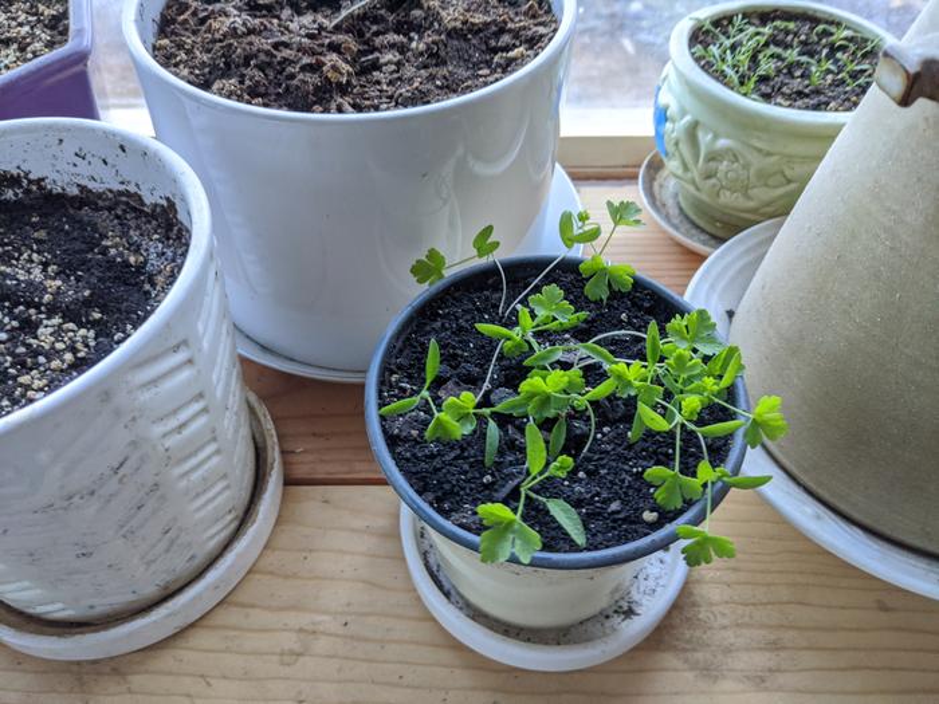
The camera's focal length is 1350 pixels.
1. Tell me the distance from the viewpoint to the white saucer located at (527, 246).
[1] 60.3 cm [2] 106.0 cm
1
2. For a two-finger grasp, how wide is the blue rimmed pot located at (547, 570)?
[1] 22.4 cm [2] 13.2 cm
2
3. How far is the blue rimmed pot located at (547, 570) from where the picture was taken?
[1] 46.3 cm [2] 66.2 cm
1
